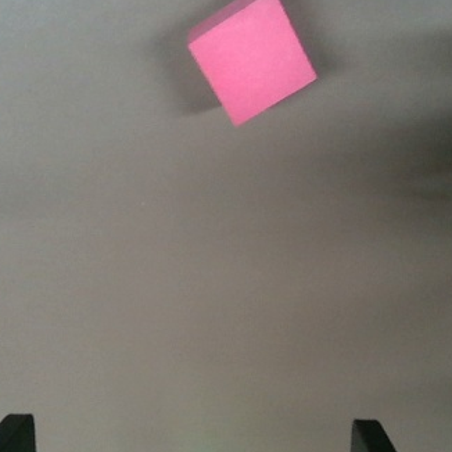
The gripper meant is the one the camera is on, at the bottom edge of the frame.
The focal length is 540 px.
To bring the tool in line with the pink cube, nudge it right.
To line up on the pink cube, the camera view shows the gripper should go up.
In the pointing direction, the distance still to close between the jaws and the pink cube is 17.6 centimeters.
